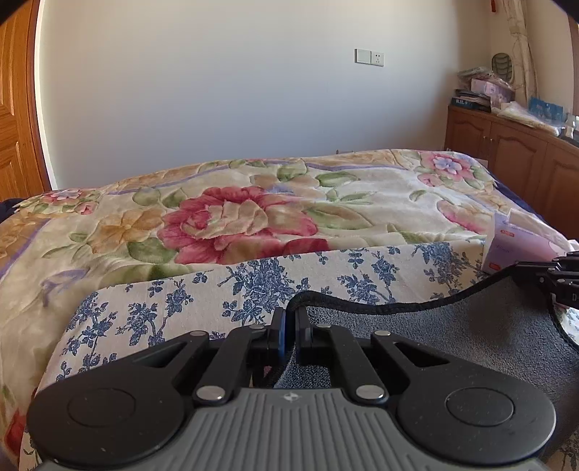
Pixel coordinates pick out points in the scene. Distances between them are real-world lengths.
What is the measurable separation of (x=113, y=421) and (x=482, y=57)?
2.17 metres

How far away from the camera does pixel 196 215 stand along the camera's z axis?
0.45m

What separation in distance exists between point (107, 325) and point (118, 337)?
27mm

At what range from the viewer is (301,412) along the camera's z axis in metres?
0.05

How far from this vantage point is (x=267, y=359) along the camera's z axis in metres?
0.10

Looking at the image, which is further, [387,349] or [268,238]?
[268,238]

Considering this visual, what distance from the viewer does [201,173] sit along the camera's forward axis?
592mm

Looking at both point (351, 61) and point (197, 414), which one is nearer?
point (197, 414)

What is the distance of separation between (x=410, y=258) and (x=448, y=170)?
522 mm

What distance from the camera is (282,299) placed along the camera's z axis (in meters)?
0.26

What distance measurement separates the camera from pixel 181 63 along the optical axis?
1.00 metres

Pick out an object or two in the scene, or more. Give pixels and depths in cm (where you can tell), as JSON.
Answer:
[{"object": "grey towel", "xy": [452, 337], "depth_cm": 18.0}, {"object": "blue-flowered white cloth", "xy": [253, 283], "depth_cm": 27.4}, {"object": "wooden cabinet", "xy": [514, 152]}, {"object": "floral blanket", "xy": [235, 217], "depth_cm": 44.5}]

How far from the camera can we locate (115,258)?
0.34 m

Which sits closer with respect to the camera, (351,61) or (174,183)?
(174,183)

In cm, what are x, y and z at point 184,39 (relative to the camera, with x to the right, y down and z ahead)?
(-52.5, -102.9, 93.2)

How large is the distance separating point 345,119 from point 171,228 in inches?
47.86

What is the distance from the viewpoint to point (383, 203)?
19.06 inches

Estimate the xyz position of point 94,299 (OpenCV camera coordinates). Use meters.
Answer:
(-0.226, 0.056, 0.244)
